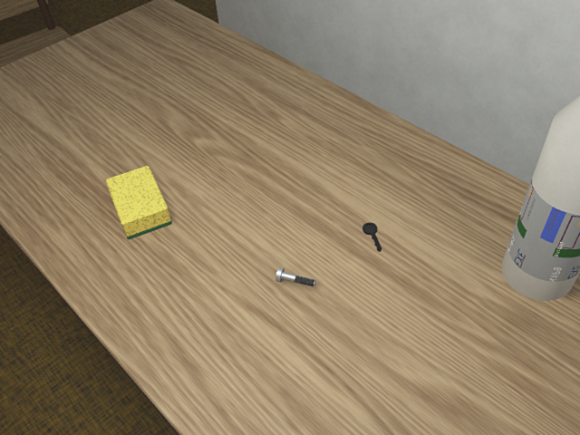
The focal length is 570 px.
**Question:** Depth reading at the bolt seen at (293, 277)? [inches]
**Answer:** 28.8 in.

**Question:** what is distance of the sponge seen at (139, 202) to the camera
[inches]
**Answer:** 31.9 in.

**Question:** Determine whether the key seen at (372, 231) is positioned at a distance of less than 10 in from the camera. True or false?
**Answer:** False.

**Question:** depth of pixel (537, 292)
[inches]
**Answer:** 27.4 in.

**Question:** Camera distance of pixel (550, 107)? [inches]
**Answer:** 36.2 in.

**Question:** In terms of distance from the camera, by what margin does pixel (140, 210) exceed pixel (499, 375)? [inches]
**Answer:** 6.2 in.

